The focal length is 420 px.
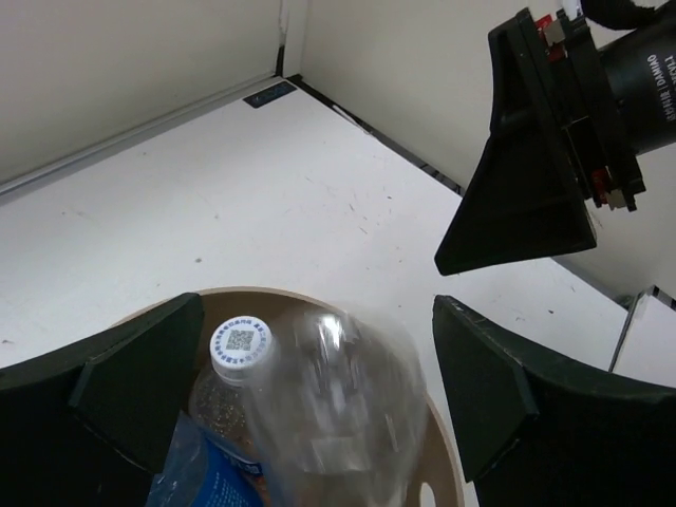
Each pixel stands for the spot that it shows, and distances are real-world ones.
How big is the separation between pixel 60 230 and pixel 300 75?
1.923ft

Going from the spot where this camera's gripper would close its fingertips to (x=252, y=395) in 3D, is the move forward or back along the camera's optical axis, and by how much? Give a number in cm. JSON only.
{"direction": "forward", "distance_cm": 4.4}

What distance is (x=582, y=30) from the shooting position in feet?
0.51

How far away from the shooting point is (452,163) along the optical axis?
2.504 feet

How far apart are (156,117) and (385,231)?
0.40 metres

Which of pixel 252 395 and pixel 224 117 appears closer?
pixel 252 395

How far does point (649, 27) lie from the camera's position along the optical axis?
0.18 metres

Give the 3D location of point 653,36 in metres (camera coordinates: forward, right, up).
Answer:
(0.174, 0.136, 0.093)

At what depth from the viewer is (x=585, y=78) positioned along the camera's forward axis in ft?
0.52

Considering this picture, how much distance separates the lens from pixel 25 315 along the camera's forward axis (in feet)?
1.39

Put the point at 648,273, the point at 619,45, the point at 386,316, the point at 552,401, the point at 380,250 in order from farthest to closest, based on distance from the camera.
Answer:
the point at 648,273 → the point at 380,250 → the point at 386,316 → the point at 619,45 → the point at 552,401

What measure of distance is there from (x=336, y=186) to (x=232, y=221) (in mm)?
168

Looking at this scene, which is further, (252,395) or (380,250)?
(380,250)

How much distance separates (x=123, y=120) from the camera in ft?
2.02

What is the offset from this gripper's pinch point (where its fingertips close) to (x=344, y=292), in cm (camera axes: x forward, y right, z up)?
(36.7, 2.4, -2.6)

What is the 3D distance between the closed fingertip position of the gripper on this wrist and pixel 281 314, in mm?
84

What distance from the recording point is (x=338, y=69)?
816 mm

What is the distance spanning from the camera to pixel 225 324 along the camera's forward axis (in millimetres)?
193

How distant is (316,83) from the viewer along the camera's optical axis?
2.860 feet

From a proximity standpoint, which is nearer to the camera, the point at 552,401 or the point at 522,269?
the point at 552,401

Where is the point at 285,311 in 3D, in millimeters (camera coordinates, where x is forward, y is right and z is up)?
(228, -24, -29)

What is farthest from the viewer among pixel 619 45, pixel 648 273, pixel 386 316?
pixel 648 273

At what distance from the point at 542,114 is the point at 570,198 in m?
0.04

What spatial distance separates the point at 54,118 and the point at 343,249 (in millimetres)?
415

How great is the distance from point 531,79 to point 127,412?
0.18m

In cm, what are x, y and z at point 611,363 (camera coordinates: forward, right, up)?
(53.9, 36.9, -14.0)

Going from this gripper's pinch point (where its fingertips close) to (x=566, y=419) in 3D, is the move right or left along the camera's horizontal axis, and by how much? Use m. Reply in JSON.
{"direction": "right", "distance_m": 0.043}
